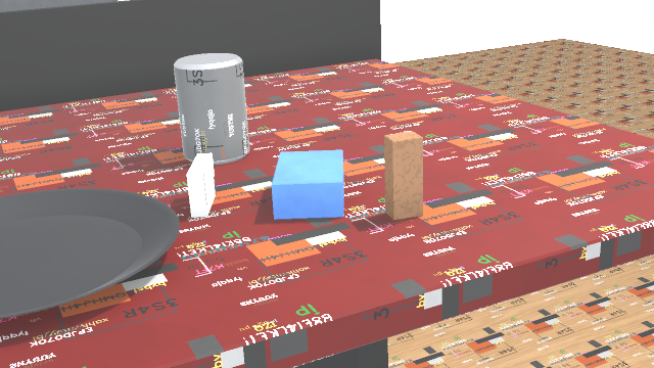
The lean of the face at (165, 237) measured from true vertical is 63 deg.
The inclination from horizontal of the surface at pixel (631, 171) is 0 deg.
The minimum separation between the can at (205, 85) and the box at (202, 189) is 9.0 centimetres.
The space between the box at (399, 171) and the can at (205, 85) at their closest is 22.5 centimetres.
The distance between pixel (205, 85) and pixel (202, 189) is 16.2 centimetres.
